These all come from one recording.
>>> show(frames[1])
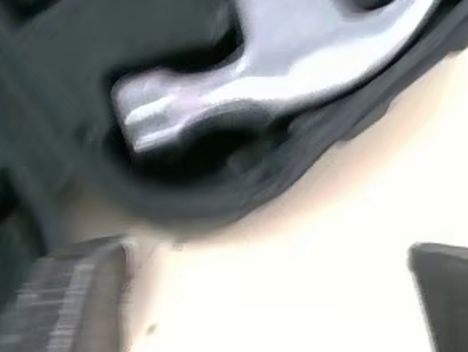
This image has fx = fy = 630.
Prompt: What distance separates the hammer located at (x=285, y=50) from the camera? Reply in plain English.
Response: Judging by eye, the hammer located at (x=285, y=50) is 16.5 cm from the camera.

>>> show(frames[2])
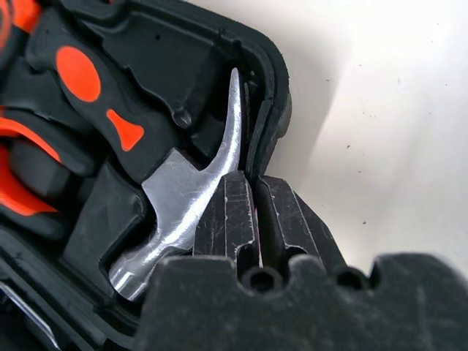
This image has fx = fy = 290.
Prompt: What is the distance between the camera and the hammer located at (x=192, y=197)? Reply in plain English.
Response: In this image, the depth of the hammer located at (x=192, y=197) is roughly 11.0 cm.

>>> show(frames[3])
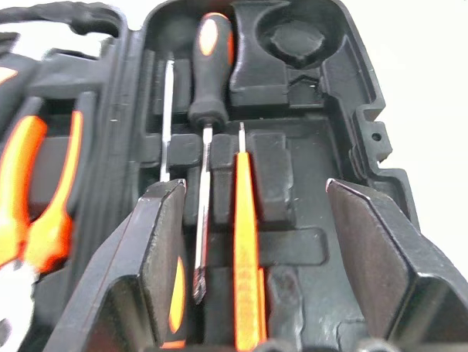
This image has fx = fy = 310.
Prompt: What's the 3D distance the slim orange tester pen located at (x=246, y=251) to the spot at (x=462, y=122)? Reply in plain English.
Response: A string stretched from the slim orange tester pen located at (x=246, y=251) to the spot at (x=462, y=122) would measure 16.6 cm.

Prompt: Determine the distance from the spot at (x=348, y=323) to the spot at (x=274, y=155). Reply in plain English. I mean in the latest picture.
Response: The direct distance between the spot at (x=348, y=323) and the spot at (x=274, y=155) works out to 8.8 cm.

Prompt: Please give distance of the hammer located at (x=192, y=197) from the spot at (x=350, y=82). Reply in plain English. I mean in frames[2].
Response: A straight line from the hammer located at (x=192, y=197) to the spot at (x=350, y=82) would be 7.9 cm long.

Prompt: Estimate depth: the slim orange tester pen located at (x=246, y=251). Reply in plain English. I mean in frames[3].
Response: Looking through the camera, the slim orange tester pen located at (x=246, y=251) is about 13.8 cm away.

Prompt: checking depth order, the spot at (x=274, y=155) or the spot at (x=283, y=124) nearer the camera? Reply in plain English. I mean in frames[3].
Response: Measured from the camera, the closer of the spot at (x=274, y=155) and the spot at (x=283, y=124) is the spot at (x=274, y=155).

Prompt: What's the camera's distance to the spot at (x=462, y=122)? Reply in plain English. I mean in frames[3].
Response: The spot at (x=462, y=122) lies at roughly 19.4 cm from the camera.

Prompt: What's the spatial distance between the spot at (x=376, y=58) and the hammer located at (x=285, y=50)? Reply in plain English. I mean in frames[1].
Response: The spot at (x=376, y=58) and the hammer located at (x=285, y=50) sit about 2.3 cm from each other.

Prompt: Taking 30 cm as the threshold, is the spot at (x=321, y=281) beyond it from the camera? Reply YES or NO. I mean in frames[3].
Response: NO

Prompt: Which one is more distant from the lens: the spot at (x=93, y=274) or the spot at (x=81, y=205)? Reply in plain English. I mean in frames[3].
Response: Of the spot at (x=93, y=274) and the spot at (x=81, y=205), the one sitting further away is the spot at (x=81, y=205).

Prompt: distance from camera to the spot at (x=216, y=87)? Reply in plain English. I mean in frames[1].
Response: The picture puts the spot at (x=216, y=87) at a depth of 16.0 cm.

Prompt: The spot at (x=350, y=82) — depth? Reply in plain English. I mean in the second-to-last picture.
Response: The distance between the lens and the spot at (x=350, y=82) is 11.8 cm.

